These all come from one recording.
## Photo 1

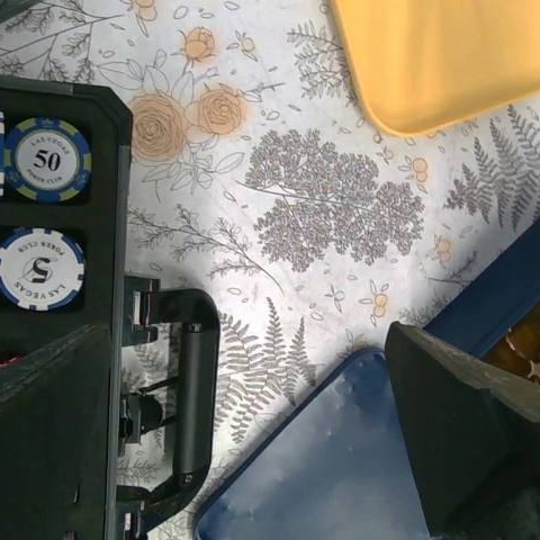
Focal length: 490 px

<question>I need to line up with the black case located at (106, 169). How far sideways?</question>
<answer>7.1 centimeters to the left, roughly.</answer>
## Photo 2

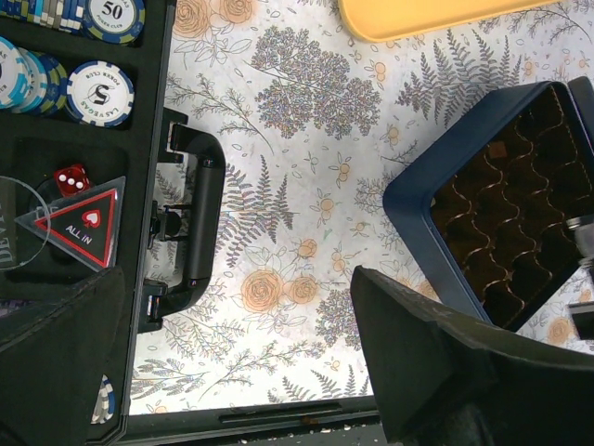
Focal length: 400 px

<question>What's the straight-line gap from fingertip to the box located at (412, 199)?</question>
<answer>Around 24.3 centimeters, I'd say.</answer>
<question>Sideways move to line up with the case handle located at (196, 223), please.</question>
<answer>Best guess: 3.5 centimeters to the left.</answer>
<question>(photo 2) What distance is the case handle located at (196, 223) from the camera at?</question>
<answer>Depth: 31.0 centimeters.</answer>
